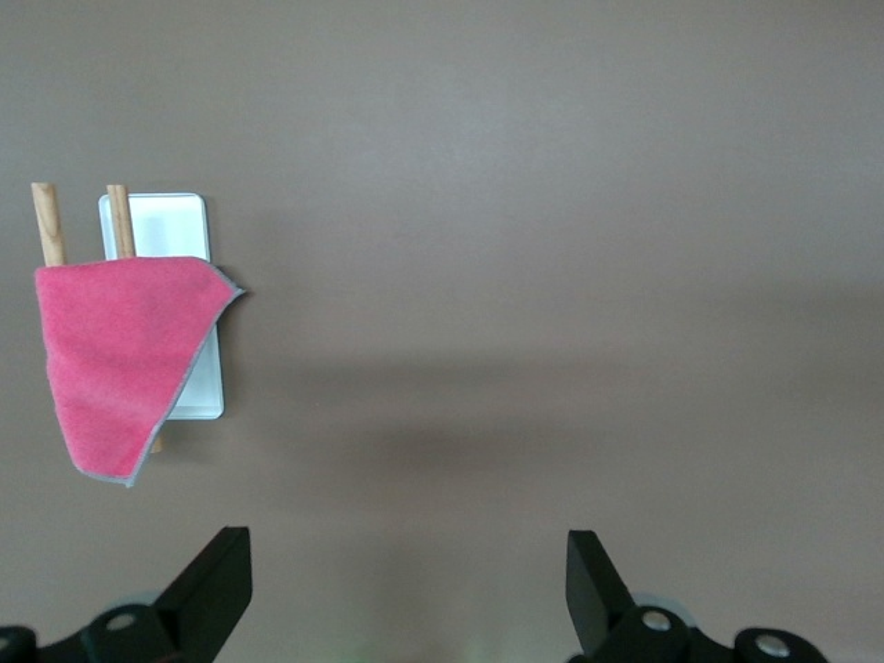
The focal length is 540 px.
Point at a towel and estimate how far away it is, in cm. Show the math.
Pixel: (127, 323)
Edge pixels: (135, 257), (154, 436)
Span in the image = √((154 − 135)² + (436 − 257)²) = 180 px
Physical span ≈ 16.0 cm
Depth = focal length × physical span ÷ span in the image = 540 × 16.0 ÷ 180 = 48.0 cm
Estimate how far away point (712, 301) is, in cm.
55.6
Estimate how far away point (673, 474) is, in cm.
59.3
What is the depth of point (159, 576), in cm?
63.0
